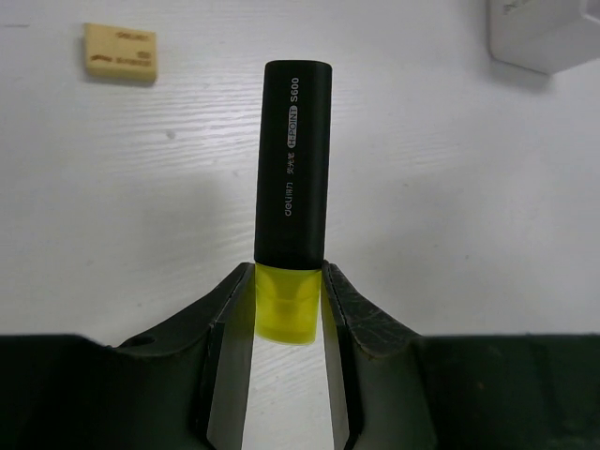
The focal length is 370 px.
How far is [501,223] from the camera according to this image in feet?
1.023

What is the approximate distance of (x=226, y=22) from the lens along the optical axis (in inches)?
8.45

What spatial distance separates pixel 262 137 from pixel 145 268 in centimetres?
10.7

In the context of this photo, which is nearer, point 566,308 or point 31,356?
point 31,356

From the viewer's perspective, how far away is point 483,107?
0.305 metres

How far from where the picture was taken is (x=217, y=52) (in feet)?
0.696

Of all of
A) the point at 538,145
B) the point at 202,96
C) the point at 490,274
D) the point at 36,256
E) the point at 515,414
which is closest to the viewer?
the point at 515,414

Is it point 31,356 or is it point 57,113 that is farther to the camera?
point 57,113

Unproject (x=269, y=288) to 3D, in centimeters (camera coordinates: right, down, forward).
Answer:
(-1.2, 2.1, 13.5)

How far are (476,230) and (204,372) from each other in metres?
0.284

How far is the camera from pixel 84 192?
0.183m

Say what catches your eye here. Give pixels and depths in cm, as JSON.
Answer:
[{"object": "white box", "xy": [548, 33], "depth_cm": 26.9}, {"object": "yellow highlighter", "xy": [292, 159], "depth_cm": 13.0}, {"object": "table", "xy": [450, 234], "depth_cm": 28.6}, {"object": "tan eraser", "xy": [120, 52], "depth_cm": 18.0}]

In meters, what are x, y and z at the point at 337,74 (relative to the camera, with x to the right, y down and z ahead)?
(0.023, -0.105, 0.246)

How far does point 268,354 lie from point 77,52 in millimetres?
193

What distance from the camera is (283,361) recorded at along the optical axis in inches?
8.90

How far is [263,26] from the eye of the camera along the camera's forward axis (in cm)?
22.4

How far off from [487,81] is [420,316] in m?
0.205

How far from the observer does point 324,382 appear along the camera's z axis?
238 millimetres
